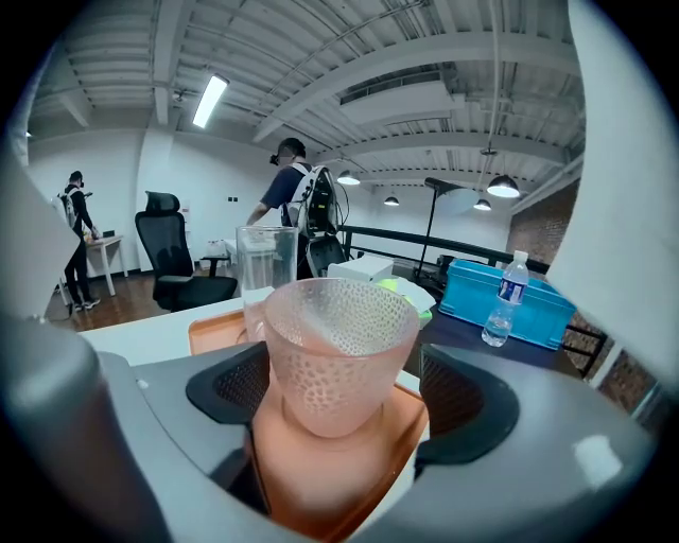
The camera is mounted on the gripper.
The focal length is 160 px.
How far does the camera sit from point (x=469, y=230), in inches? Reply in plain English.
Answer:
The range from the camera to point (x=469, y=230) is 157.2 in.
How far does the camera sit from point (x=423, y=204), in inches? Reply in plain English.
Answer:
The range from the camera to point (x=423, y=204) is 178.0 in.
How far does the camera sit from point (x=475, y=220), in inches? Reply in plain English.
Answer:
The range from the camera to point (x=475, y=220) is 151.8 in.
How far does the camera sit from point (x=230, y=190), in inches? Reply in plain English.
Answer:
The range from the camera to point (x=230, y=190) is 109.0 in.
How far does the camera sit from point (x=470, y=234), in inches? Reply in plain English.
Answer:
The range from the camera to point (x=470, y=234) is 157.4 in.
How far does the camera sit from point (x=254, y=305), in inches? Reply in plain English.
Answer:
The range from the camera to point (x=254, y=305) is 5.2 in.
